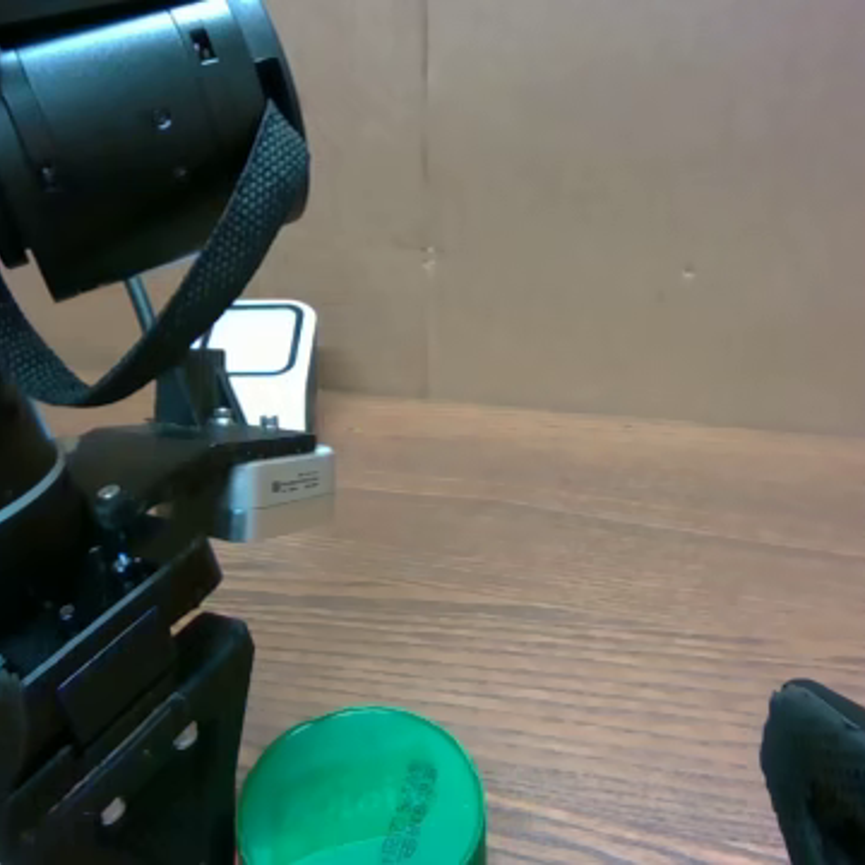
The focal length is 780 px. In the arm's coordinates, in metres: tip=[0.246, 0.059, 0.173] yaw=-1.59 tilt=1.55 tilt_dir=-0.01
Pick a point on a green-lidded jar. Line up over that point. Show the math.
Green-lidded jar: pixel (361, 791)
Going straight down, the gripper lands: below the picture
Offset right in the picture ≈ -0.011 m
Offset up in the picture ≈ 0.074 m
Picture right, in the arm's axes = (cos(yaw), sin(yaw)) = (cos(-1.59), sin(-1.59)) = (-0.019, -1.000)
Picture up, in the arm's axes = (-sin(yaw), cos(yaw)) = (1.000, -0.019)
Move = offset right × picture right + offset up × picture up = -0.011 × (-0.019, -1.000) + 0.074 × (1.000, -0.019) = (0.074, 0.010) m
Goal = tip + move = (0.246, 0.059) + (0.074, 0.010) = (0.320, 0.069) m
Distance to move = √(0.074² + 0.010²) = 0.075 m
Lined up before the move (within 0.02 m)? 0.075 ≥ 0.02, so no
